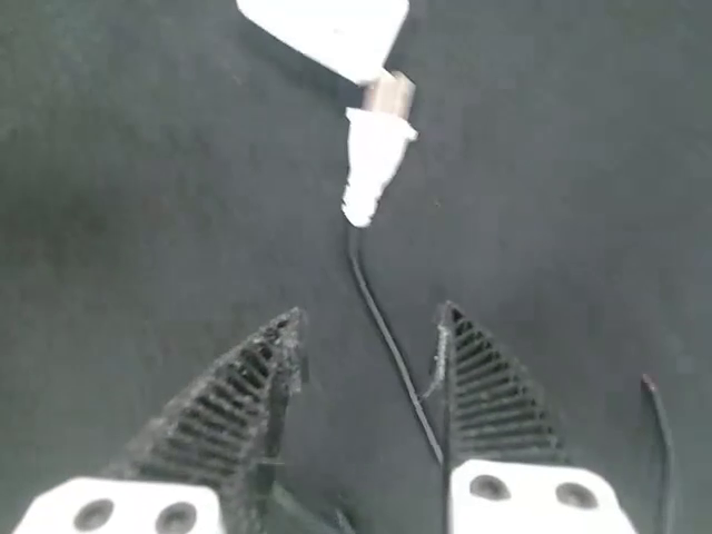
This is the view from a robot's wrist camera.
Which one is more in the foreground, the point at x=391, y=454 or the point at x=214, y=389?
Between the point at x=391, y=454 and the point at x=214, y=389, the one more in the foreground is the point at x=214, y=389.
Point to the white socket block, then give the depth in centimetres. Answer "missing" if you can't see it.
x=328, y=27, 17.4 cm
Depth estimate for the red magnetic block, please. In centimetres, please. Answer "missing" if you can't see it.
missing
